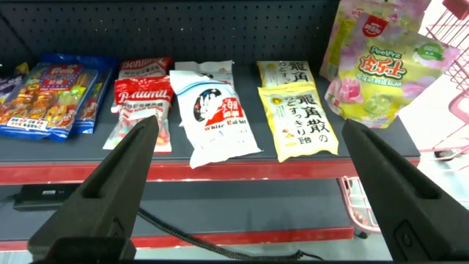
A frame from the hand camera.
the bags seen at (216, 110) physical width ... 11.6 centimeters.
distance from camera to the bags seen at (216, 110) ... 45.5 centimeters.
